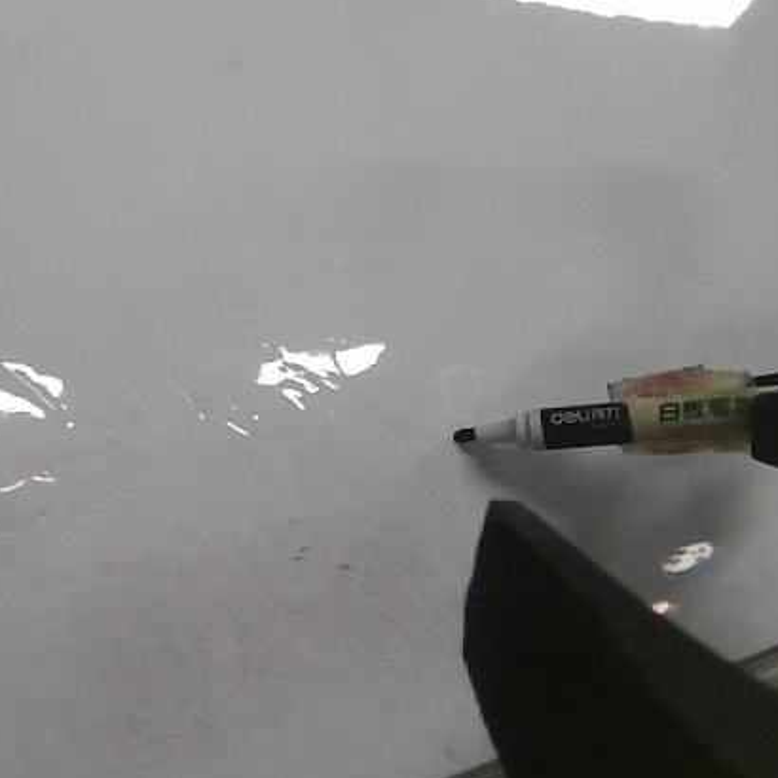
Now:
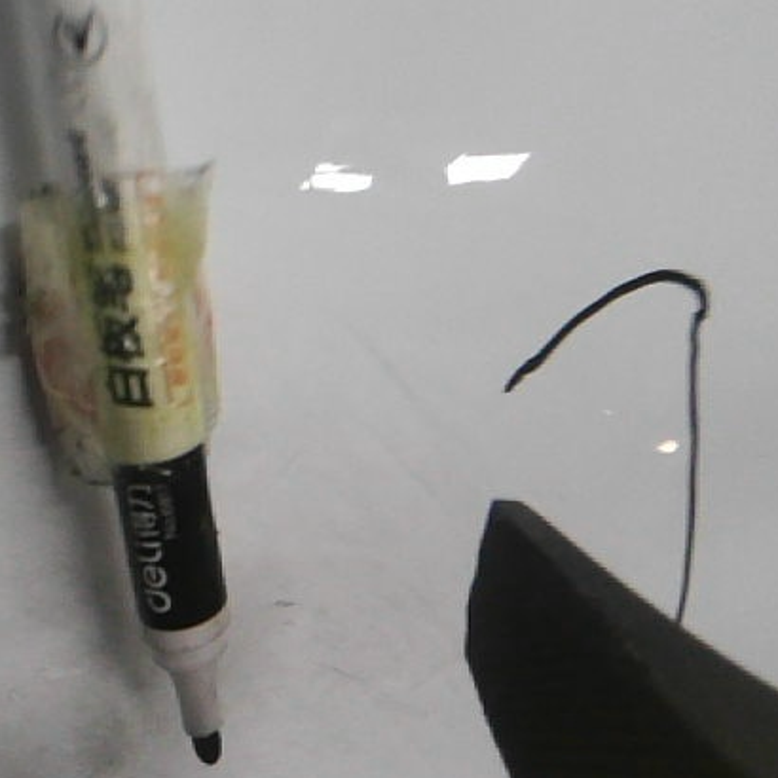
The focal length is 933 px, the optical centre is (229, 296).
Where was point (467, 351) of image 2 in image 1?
[427, 419]
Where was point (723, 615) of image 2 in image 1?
hidden
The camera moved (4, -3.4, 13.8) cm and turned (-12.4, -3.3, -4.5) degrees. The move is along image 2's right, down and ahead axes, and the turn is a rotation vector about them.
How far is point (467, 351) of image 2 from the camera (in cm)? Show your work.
Match in image 1: (427, 419)
Lens distortion: small
With the camera's turn undone = (427, 419) rotated by (12.4, 3.3, 4.5) degrees = (480, 234)
Disparity in y = 234 − 351 = -117 px
Pixels from centre = 234 − 296 = -62 px
Depth = (focal length × move down − pixels from centre × move ahead) ÷ disparity = (933 × (-3.4) − (-62) × 13.8) ÷ (-117) = (-3172.2 − (-855.6)) ÷ (-117) = -2316.6 ÷ (-117) = 19.8 cm
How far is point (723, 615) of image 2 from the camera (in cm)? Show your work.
Match in image 1: hidden, so can't triangulate
Estimated depth ≈ 25.2 cm
